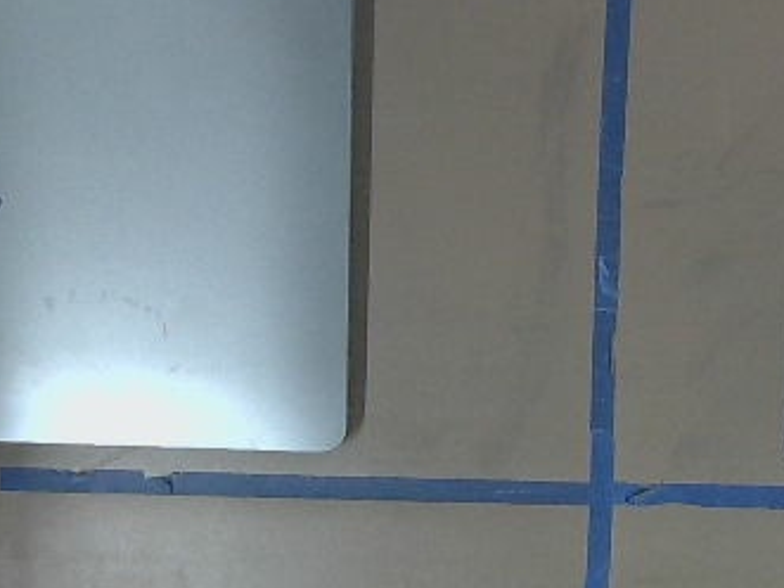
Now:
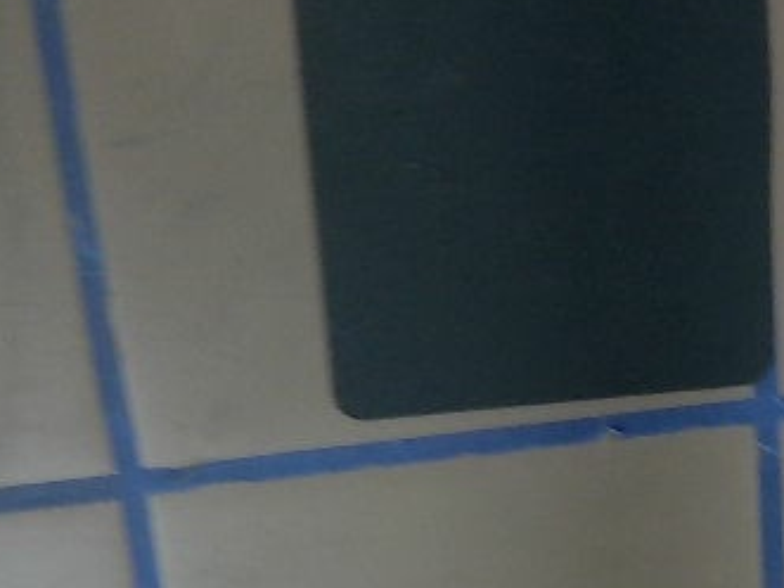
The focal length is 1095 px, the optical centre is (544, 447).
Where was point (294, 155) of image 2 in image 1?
out of view
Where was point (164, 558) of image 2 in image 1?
[614, 563]
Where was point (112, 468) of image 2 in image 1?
[588, 477]
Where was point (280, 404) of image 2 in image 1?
[740, 443]
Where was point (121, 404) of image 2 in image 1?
[608, 424]
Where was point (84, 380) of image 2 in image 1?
[582, 399]
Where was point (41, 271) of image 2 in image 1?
[567, 303]
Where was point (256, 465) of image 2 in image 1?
[709, 493]
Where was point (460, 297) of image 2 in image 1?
out of view
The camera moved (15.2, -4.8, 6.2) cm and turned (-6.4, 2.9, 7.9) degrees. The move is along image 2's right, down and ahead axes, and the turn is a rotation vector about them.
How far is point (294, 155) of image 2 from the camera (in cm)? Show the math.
Match in image 1: out of view, so can't triangulate
Depth by eye ≈ 38.2 cm
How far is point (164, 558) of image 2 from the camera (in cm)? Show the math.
Match in image 1: (614, 563)
Lens distortion: small
Corrected for the turn = (614, 563) rotated by (6.4, -2.9, -7.9) degrees = (565, 434)
Shift in x = 565 - 164 = 401 px
Pixels from centre = 565 - 544 = 21 px
Depth = (focal length * move right - pixels from centre * move ahead) / shift = (1095 * 15.2 - 21 * 6.2) / 401 = (16644 - 130.2) / 401 = 16513.8 / 401 = 41.2 cm
